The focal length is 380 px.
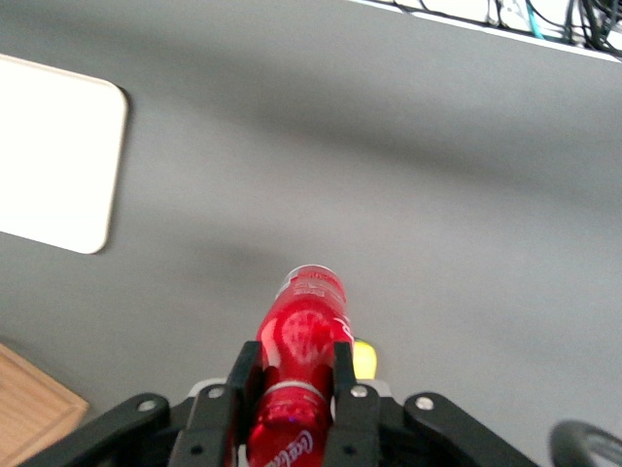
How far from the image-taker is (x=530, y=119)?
0.521 m

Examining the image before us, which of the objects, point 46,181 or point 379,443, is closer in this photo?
point 379,443

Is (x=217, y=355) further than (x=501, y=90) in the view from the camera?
Yes

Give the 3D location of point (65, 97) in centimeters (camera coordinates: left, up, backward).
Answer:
(38.0, 20.7, -56.4)

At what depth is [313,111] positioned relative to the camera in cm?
54.1

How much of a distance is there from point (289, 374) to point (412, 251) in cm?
44.6

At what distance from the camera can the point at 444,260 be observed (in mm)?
558

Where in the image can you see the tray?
[58,156]

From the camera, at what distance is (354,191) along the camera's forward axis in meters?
0.553

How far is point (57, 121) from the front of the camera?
56.9 cm

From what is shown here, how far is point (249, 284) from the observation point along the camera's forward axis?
584 mm

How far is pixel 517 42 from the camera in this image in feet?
1.670

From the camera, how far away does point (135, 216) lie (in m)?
0.582

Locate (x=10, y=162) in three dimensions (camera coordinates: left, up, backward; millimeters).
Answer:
(481, 112, -584)

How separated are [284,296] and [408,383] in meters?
0.472

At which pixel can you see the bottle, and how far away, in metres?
(304, 327), 0.164 metres

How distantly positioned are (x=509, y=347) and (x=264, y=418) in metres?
0.560

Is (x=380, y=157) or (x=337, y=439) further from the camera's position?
(x=380, y=157)

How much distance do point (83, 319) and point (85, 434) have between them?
24.52 inches
